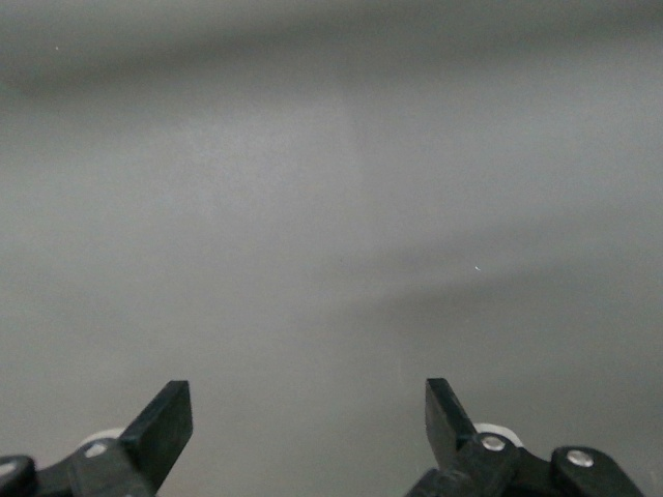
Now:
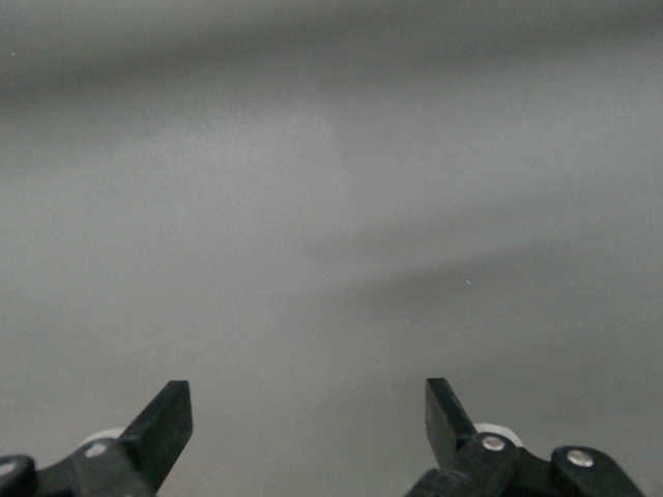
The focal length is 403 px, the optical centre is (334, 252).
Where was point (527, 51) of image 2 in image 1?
[536, 46]
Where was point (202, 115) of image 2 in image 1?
[226, 105]
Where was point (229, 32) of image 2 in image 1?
[254, 28]
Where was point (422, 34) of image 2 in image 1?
[435, 30]
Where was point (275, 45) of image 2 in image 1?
[296, 39]
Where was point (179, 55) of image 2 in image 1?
[207, 48]
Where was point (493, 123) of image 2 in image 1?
[503, 115]
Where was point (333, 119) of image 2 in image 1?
[349, 110]
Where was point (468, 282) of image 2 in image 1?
[478, 268]
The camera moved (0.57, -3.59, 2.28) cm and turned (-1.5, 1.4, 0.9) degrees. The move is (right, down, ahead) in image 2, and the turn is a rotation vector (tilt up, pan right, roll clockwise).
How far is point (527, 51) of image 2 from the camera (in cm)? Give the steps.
Match in image 1: (536, 46)
Lens distortion: small
Without the rotation = (536, 46) rotated by (1.5, -1.4, -0.9) degrees = (523, 32)
Shift in y = 32 - 51 = -19 px
Pixels from centre = 32 - 252 = -220 px
Depth = (focal length · move down - pixels from centre · move ahead) / shift = (403 · (-3.59) - (-220) · 2.28) / (-19) = (-1446.77 - (-501.6)) / (-19) = -945.17 / (-19) = 49.7 cm
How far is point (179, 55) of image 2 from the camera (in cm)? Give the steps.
Match in image 1: (207, 48)
Lens distortion: small
Without the rotation = (207, 48) rotated by (1.5, -1.4, -0.9) degrees = (191, 35)
Shift in y = 35 - 55 = -20 px
Pixels from centre = 35 - 252 = -217 px
Depth = (focal length · move down - pixels from centre · move ahead) / shift = (403 · (-3.59) - (-217) · 2.28) / (-20) = (-1446.77 - (-494.76)) / (-20) = -952.01 / (-20) = 47.6 cm
